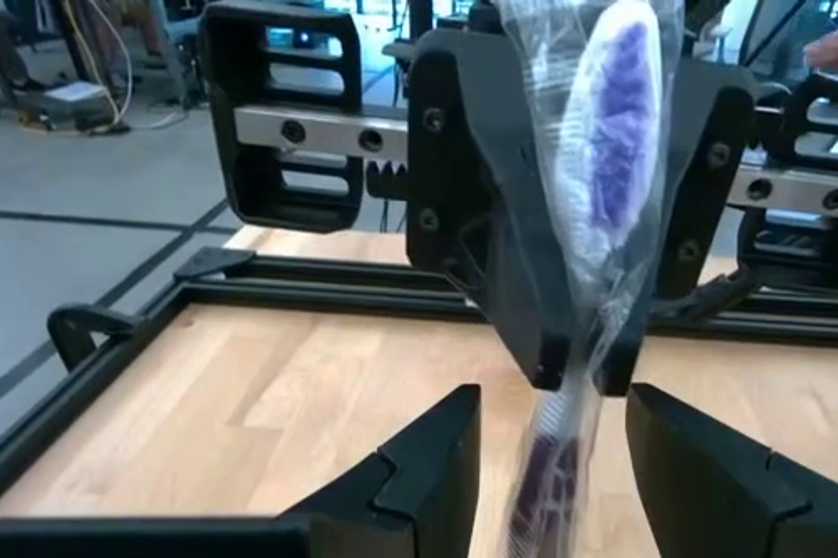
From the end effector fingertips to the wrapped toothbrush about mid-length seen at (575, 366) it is 28mm.
